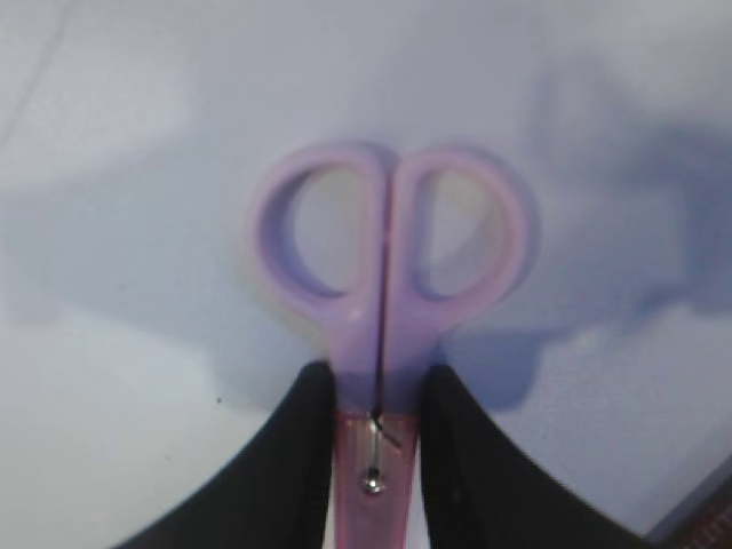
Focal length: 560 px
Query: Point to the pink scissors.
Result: (383, 285)
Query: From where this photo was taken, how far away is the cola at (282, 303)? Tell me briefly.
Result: The camera can't see the cola from here.
